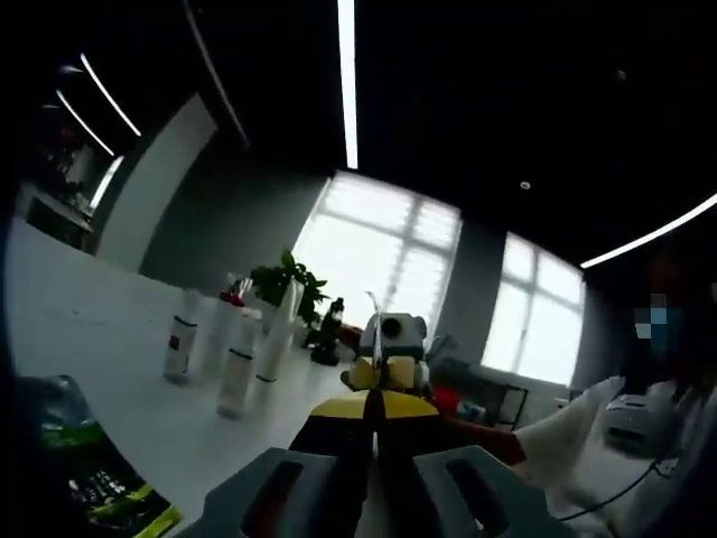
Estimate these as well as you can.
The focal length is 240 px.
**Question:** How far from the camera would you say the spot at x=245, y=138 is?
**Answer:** 2.32 meters

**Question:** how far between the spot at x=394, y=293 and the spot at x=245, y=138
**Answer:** 2.69 meters

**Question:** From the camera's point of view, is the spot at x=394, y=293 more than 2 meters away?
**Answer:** Yes

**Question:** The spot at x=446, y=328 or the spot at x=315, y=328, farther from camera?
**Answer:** The spot at x=446, y=328

